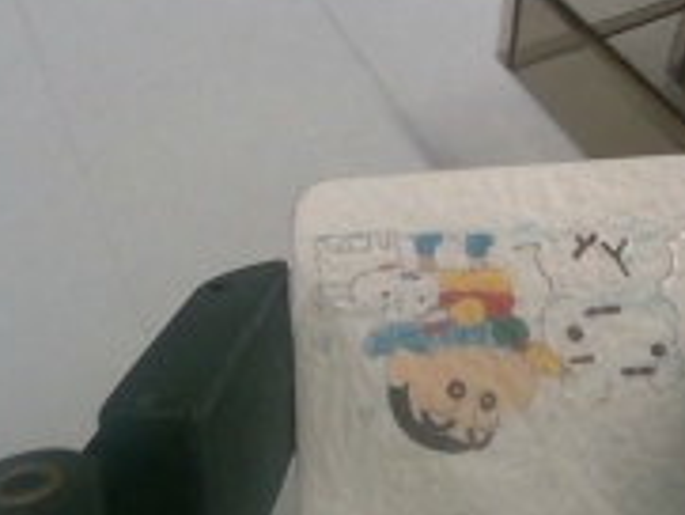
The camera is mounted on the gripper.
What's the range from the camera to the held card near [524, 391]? Approximately 8.5 cm.
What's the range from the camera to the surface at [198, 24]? Approximately 28.5 cm.
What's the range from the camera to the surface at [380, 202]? Approximately 9.3 cm.
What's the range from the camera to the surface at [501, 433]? Approximately 8.5 cm.
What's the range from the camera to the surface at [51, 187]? Approximately 24.6 cm.
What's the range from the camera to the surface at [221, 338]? Approximately 8.1 cm.
